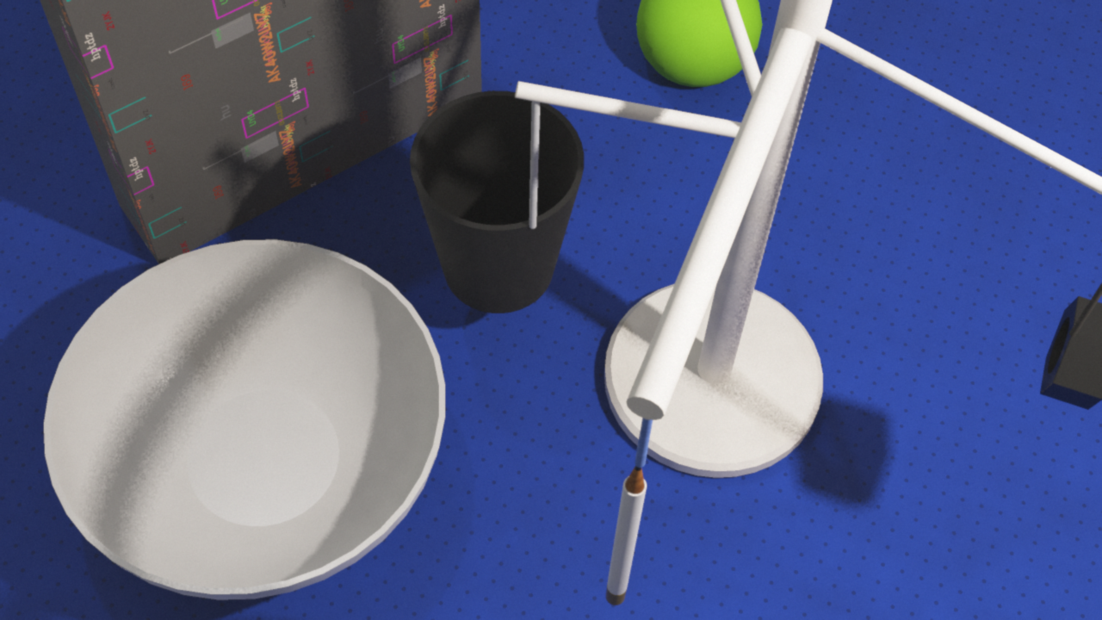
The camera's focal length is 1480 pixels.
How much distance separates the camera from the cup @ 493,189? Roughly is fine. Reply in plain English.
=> Roughly 789 mm from the viewpoint.
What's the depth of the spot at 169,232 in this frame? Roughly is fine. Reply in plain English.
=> The spot at 169,232 sits about 828 mm away.
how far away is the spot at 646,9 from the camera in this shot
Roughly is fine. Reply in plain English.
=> About 890 mm.
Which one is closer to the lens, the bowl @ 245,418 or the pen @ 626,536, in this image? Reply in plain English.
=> The pen, I think.
